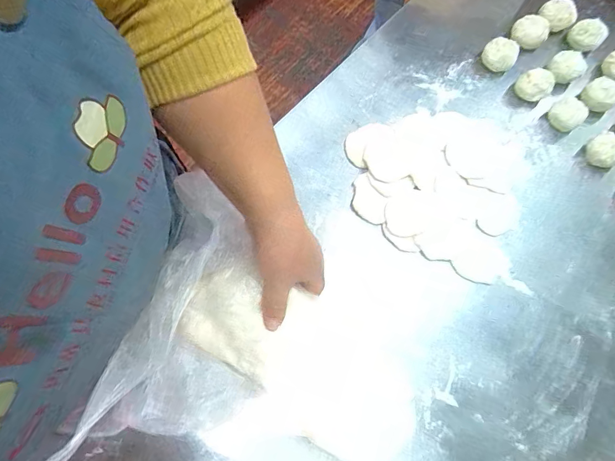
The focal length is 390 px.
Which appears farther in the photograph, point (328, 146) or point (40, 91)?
point (328, 146)

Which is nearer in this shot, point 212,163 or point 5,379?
point 5,379

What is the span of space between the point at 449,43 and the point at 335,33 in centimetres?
103.8

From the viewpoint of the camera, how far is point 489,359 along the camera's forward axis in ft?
1.363

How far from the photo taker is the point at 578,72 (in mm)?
478

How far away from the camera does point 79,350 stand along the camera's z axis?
22.6 centimetres

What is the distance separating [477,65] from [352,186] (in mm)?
230

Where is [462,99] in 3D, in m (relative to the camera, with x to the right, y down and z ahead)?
(0.194, -0.164, 0.492)

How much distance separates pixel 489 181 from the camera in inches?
17.81

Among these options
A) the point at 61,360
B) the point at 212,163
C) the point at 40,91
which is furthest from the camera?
the point at 212,163

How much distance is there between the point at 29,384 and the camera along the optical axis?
192 millimetres

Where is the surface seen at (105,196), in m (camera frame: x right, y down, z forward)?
(-0.106, -0.018, 0.207)

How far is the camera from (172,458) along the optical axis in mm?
392

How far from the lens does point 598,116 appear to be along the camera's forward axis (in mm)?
481

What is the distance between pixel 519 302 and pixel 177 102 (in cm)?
39.6

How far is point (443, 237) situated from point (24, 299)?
15.30 inches

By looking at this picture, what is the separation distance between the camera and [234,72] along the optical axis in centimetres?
28.4

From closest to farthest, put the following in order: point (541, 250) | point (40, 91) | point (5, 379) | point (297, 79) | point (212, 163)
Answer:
point (40, 91), point (5, 379), point (212, 163), point (541, 250), point (297, 79)

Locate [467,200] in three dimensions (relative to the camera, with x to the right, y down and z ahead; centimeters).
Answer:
(18.2, -3.4, 44.9)

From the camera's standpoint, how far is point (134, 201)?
0.234 meters

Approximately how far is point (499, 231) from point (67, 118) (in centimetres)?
43.1

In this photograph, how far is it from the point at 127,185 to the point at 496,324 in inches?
15.26

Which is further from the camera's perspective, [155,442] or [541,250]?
[541,250]
